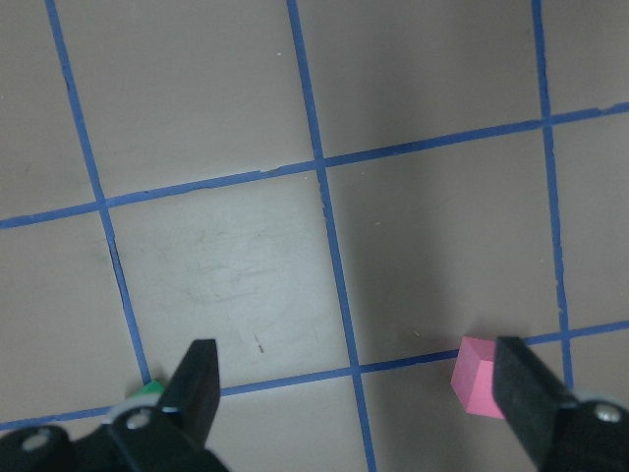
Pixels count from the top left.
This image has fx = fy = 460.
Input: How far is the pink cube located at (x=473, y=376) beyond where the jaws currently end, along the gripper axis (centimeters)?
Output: 27.8 centimeters
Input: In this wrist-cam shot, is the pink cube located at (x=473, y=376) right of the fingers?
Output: yes
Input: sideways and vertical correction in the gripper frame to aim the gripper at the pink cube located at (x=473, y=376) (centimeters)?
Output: right by 13.4 centimeters, down by 16.3 centimeters
